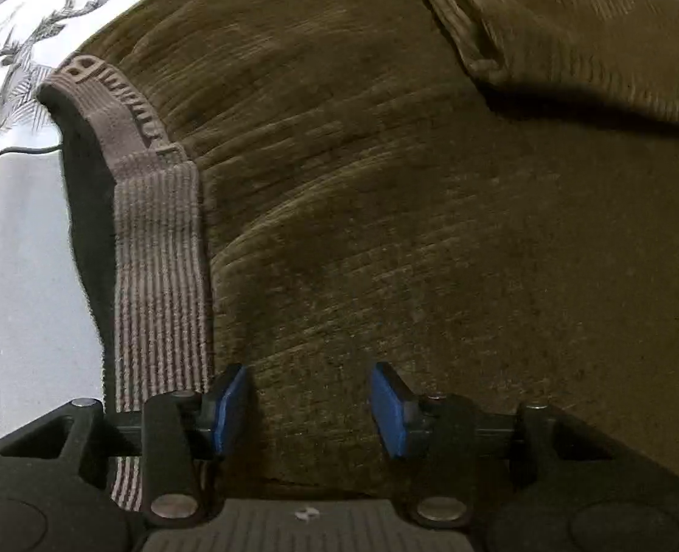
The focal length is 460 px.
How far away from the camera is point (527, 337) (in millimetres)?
169

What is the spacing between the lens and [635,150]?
19.7 cm

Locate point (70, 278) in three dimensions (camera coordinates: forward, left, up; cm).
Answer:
(20.0, 13.5, -0.2)

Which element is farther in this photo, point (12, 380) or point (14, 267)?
point (14, 267)

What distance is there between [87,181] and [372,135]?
0.141m

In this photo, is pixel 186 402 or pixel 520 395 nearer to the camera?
pixel 186 402

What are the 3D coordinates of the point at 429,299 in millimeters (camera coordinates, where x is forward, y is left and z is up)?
(176, -36, -9)

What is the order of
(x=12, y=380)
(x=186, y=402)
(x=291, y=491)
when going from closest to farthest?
(x=186, y=402)
(x=291, y=491)
(x=12, y=380)

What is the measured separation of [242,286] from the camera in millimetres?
173

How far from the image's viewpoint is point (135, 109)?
21.3 cm

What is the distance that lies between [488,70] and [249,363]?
172 millimetres

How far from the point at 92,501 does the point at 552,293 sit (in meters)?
0.176

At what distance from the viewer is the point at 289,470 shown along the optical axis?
5.91 inches

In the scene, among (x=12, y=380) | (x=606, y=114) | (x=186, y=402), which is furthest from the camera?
(x=606, y=114)

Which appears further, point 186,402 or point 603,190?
point 603,190

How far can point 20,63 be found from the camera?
11.01 inches

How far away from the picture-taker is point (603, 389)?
15.9 cm

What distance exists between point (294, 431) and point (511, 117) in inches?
6.87

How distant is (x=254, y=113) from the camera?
209mm

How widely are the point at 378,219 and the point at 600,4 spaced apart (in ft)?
0.713

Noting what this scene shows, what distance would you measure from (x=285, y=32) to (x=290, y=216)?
0.420ft

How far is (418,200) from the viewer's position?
7.52 inches

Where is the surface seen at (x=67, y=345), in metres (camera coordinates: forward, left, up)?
(0.186, 0.129, -0.034)
